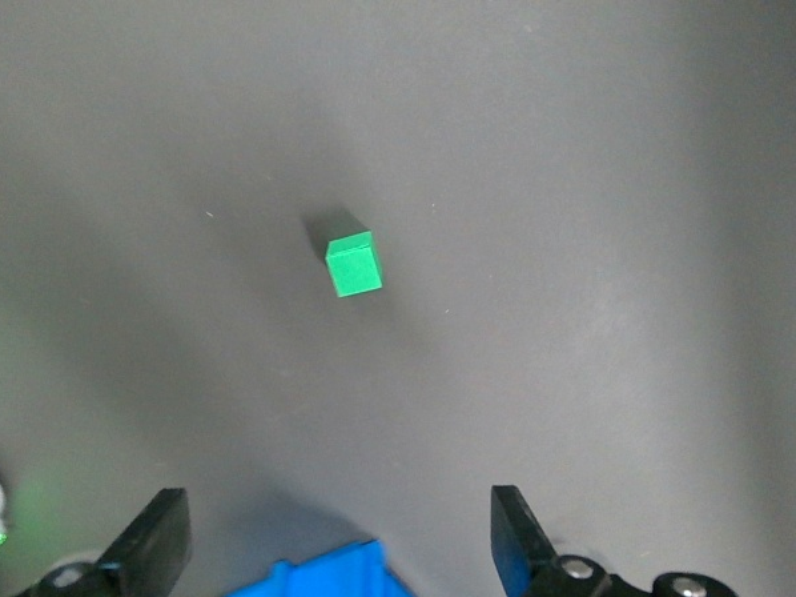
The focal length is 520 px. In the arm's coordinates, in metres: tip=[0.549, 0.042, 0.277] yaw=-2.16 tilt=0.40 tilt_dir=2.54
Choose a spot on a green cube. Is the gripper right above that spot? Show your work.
Green cube: pixel (353, 264)
Going straight down, the gripper lands at: (361, 244)
Error right in the image ≈ -0.007 m
Error up in the image ≈ -0.015 m
Image right, in the arm's axes = (cos(yaw), sin(yaw)) = (cos(-2.16), sin(-2.16)) = (-0.556, -0.831)
Image up, in the arm's axes = (-sin(yaw), cos(yaw)) = (0.831, -0.556)
Move = error right · image right + error up · image up = -0.007 · (-0.556, -0.831) + (-0.015) · (0.831, -0.556) = (-0.009, 0.014) m
Target = tip + move = (0.549, 0.042) + (-0.009, 0.014) = (0.540, 0.056) m
Distance to move = √((-0.009)² + 0.014²) = 0.017 m
Lined up (within 0.02 m)? 0.017 < 0.02, so yes
